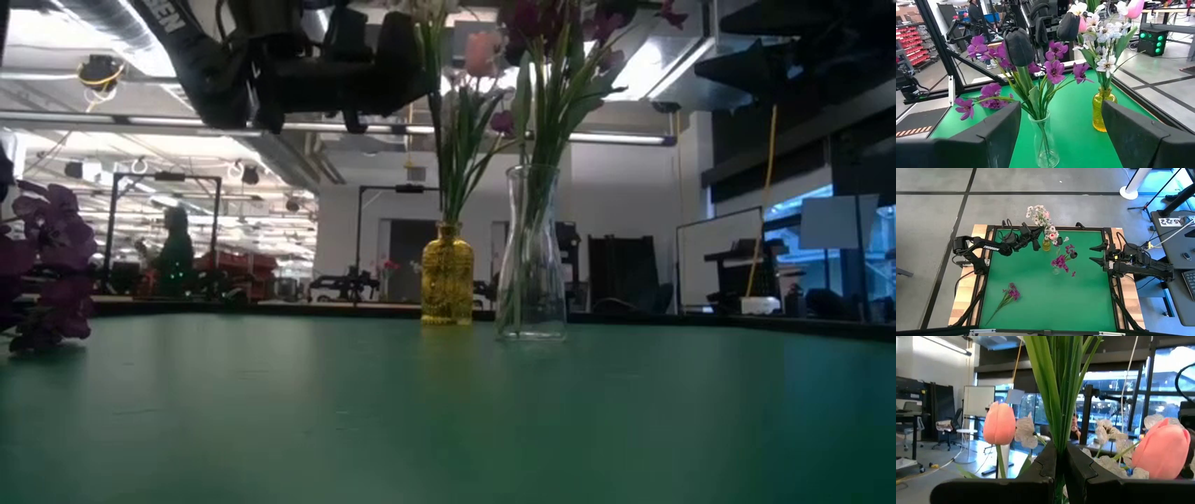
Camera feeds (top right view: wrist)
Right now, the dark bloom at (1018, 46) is 9 cm from the gripper tips.
